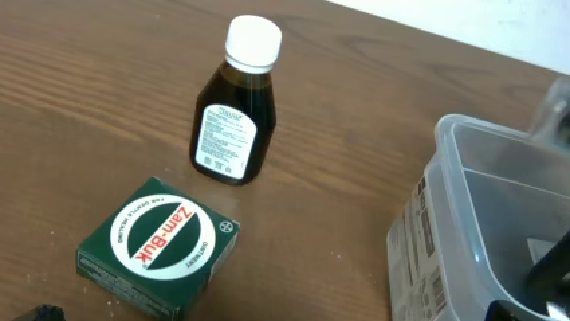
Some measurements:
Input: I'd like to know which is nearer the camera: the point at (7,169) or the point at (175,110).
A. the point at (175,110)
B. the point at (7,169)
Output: B
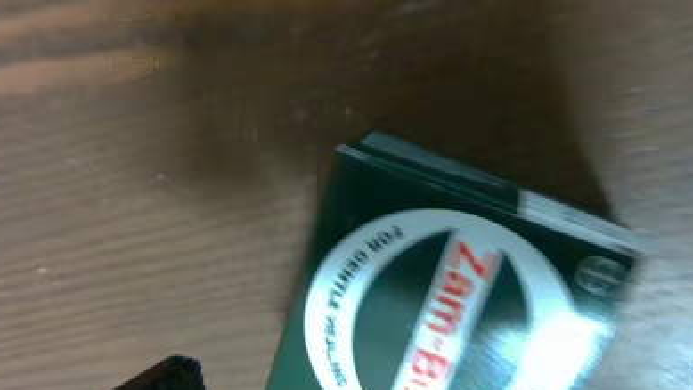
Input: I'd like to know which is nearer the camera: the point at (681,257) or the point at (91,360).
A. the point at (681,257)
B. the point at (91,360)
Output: A
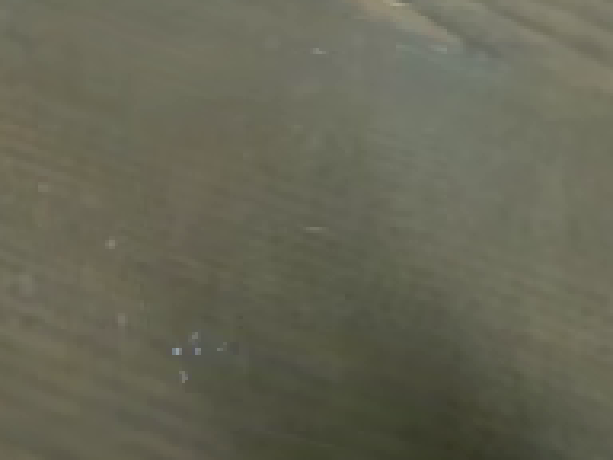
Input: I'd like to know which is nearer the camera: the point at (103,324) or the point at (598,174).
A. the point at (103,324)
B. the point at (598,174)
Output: A
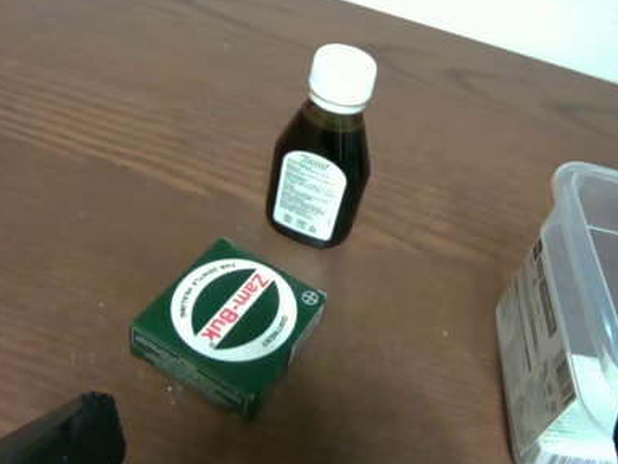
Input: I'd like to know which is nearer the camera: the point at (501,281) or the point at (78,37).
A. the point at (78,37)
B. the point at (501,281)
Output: B
